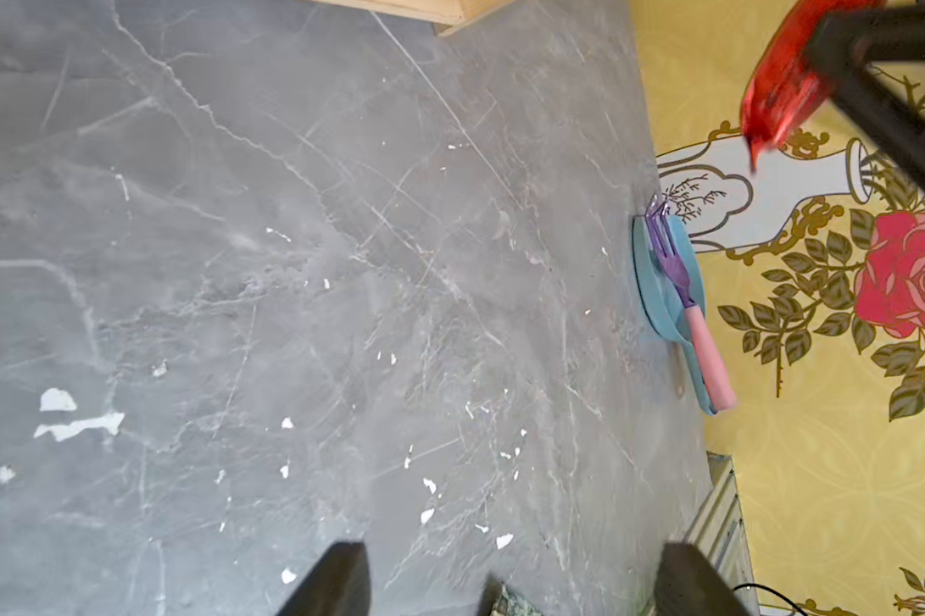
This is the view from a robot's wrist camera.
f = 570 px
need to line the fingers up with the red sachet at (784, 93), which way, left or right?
Right

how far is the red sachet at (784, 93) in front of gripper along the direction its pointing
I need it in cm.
Approx. 14.9 cm

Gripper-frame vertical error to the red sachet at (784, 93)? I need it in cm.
Up: 4.3 cm

